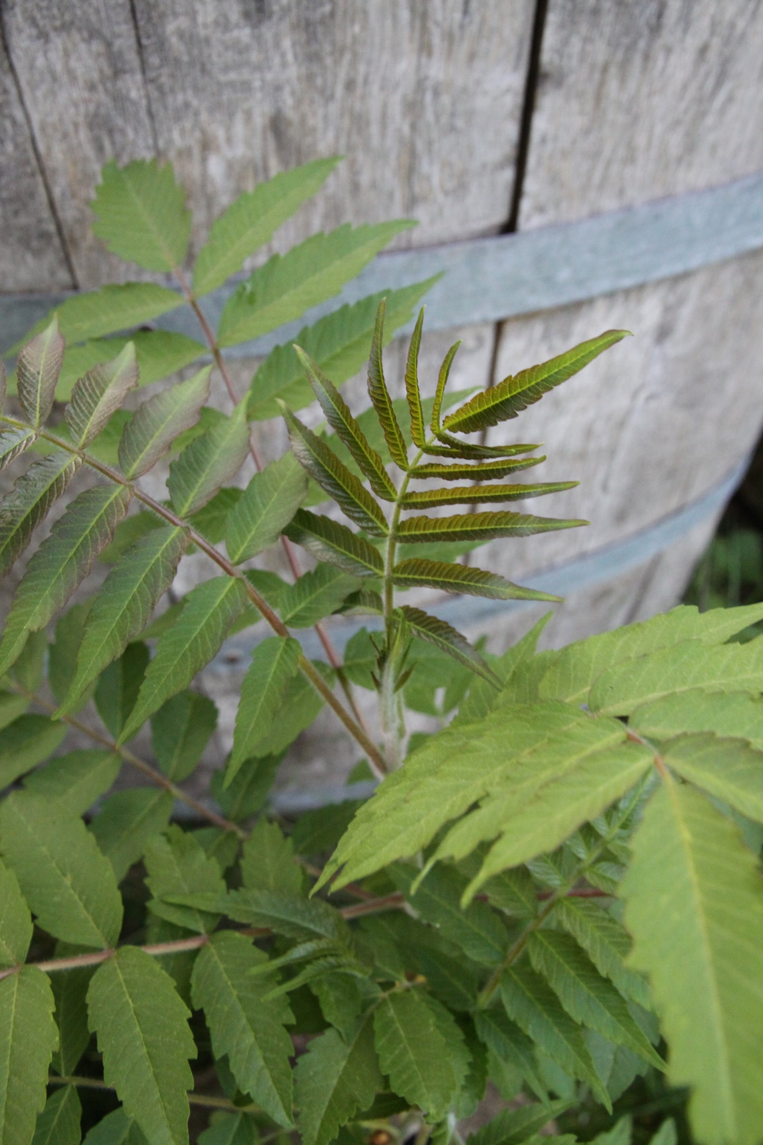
- Give the true size of the green leaflet at (442, 785) along its longest axis.
- Approx. 8.5 cm
- distance camera the green leaflet at (442, 785)
- Approx. 29.5 cm
